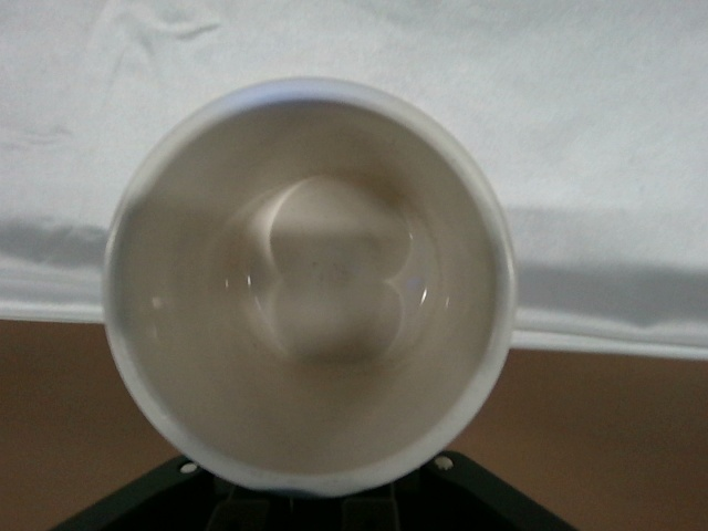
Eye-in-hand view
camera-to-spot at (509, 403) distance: 0.254 m
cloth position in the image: (575, 132)
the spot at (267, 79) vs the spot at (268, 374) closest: the spot at (268, 374)
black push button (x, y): no black push button in view
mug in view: Y
